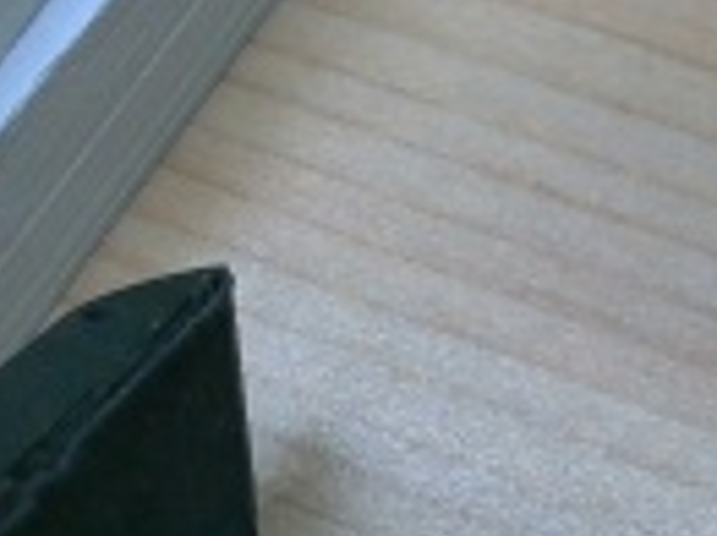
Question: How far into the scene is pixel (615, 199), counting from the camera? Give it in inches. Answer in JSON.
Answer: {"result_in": 4.5}

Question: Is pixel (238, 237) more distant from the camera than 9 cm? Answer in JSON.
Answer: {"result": true}

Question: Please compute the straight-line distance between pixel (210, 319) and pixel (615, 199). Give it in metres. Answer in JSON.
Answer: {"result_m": 0.045}

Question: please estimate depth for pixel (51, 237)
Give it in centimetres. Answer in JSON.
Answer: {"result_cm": 11.7}

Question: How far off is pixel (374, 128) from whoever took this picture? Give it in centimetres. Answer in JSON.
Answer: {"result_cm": 12.4}

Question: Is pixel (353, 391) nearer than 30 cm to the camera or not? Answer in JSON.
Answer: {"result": true}

